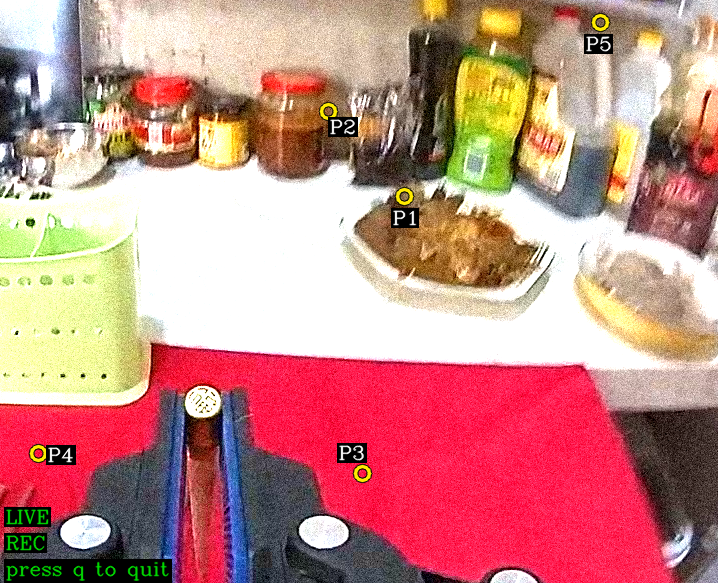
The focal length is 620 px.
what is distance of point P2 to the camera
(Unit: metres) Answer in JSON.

{"value_m": 0.793}

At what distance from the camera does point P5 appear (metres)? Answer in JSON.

{"value_m": 0.750}

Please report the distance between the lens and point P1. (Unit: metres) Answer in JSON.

{"value_m": 0.697}

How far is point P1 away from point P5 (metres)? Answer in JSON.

{"value_m": 0.387}

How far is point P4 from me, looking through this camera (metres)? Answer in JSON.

{"value_m": 0.373}

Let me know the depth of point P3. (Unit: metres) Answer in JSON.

{"value_m": 0.412}

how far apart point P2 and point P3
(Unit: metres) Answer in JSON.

{"value_m": 0.524}

